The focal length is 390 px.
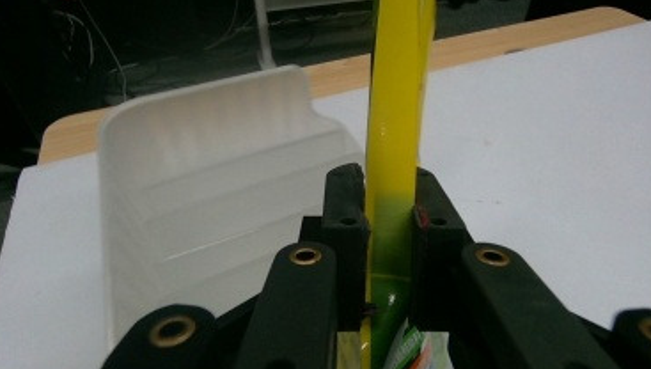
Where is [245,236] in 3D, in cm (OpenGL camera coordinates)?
(-5.1, -3.4, -25.0)

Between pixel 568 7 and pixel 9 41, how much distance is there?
1.696 meters

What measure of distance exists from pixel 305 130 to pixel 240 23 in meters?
1.462

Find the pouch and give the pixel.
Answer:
(396, 96)

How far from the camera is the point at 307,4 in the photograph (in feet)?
4.791

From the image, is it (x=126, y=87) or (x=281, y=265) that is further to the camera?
(x=126, y=87)

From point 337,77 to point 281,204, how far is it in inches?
8.91

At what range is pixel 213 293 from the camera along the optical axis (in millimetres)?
231

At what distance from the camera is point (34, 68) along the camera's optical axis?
107.9cm

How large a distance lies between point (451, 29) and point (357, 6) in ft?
1.532

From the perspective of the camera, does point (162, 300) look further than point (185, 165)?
No

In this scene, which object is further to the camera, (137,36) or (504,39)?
(137,36)

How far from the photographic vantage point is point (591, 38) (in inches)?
18.19

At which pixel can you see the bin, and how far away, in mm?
[210, 183], 264 mm

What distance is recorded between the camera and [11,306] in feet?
0.779

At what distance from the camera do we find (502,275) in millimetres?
66

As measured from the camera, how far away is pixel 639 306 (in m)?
0.225

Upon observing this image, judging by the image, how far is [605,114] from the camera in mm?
354

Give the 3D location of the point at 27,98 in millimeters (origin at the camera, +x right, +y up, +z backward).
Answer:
(-801, 232, -1043)
